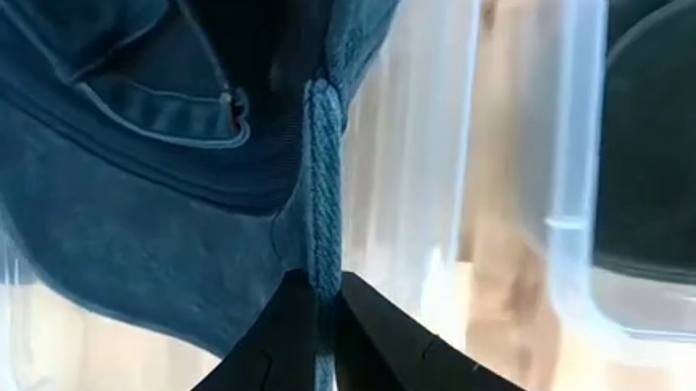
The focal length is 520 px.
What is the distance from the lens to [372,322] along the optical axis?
0.265 feet

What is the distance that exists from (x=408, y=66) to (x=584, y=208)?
173 mm

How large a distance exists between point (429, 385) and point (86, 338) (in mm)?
364

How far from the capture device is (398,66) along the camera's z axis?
0.34m

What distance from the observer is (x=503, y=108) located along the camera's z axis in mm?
341

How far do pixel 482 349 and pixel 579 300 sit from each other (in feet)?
0.54

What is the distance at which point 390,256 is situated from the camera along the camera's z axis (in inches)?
13.73

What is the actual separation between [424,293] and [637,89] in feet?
0.54

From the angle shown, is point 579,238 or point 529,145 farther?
point 529,145

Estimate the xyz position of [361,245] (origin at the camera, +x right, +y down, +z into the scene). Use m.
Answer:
(0.008, 0.033, 0.349)

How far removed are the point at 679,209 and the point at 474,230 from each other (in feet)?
0.38

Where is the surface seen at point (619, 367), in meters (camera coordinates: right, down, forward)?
(0.172, 0.110, 0.352)

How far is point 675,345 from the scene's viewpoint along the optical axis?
20.1 centimetres

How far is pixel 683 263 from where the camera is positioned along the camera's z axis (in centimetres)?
22.5

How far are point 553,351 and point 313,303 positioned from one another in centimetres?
30.8

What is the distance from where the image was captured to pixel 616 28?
0.985 feet

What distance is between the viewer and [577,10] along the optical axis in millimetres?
195

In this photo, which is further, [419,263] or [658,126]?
[419,263]

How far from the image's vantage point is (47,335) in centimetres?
35.7

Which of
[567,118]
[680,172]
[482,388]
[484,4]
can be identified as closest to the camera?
[482,388]

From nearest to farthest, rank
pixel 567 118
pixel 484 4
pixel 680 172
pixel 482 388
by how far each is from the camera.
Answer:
pixel 482 388 < pixel 567 118 < pixel 680 172 < pixel 484 4

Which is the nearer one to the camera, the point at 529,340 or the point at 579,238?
the point at 579,238

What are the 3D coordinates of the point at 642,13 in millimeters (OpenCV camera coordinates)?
(150, -93, 292)
